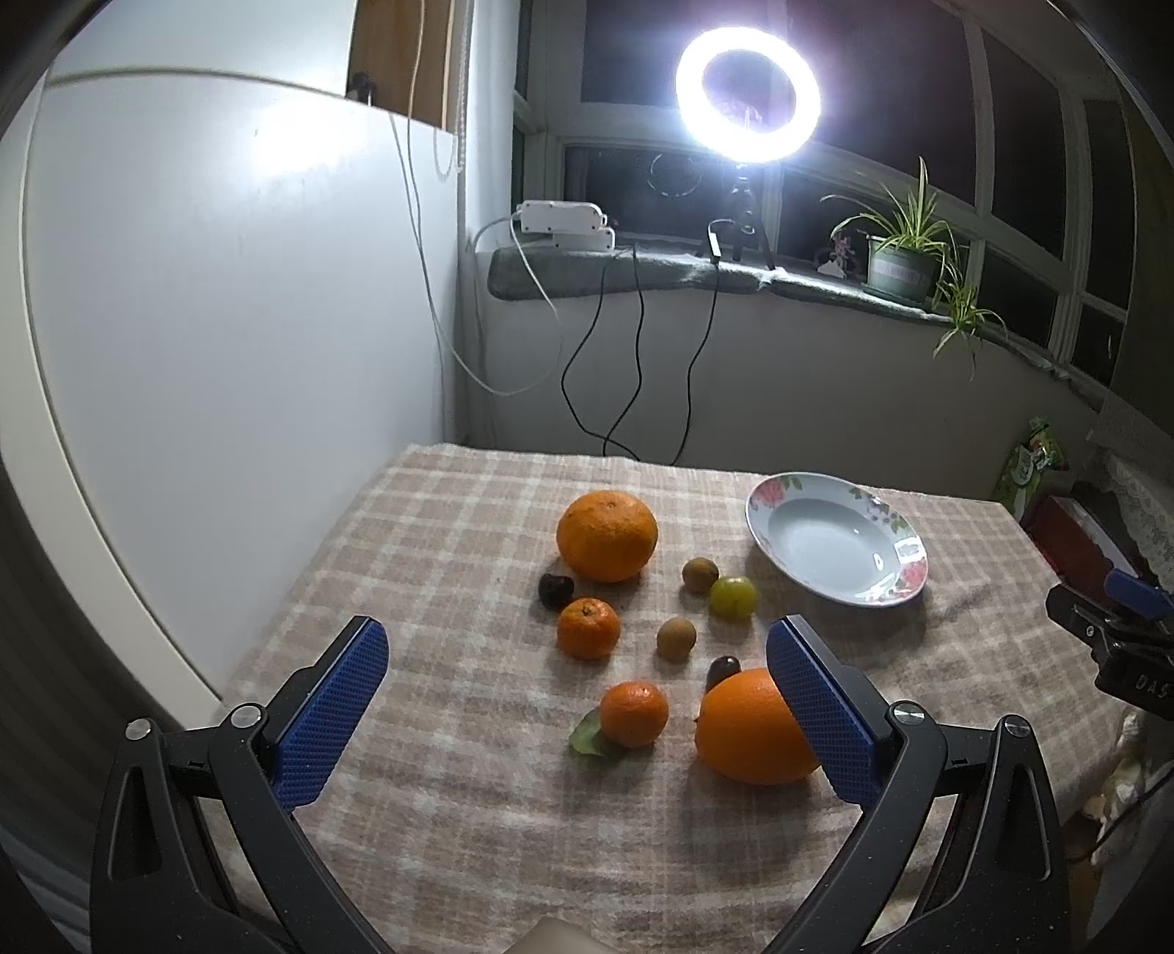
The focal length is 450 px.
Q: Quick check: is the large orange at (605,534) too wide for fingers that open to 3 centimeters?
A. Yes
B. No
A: A
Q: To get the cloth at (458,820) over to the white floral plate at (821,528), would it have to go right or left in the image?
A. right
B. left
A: A
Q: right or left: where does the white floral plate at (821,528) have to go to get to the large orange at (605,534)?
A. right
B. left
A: B
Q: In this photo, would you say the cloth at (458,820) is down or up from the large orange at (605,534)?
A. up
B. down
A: B
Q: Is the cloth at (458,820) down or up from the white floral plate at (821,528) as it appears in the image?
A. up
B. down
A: B
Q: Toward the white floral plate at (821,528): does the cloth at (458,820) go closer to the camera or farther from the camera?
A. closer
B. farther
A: B
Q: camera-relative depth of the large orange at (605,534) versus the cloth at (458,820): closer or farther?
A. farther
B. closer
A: A
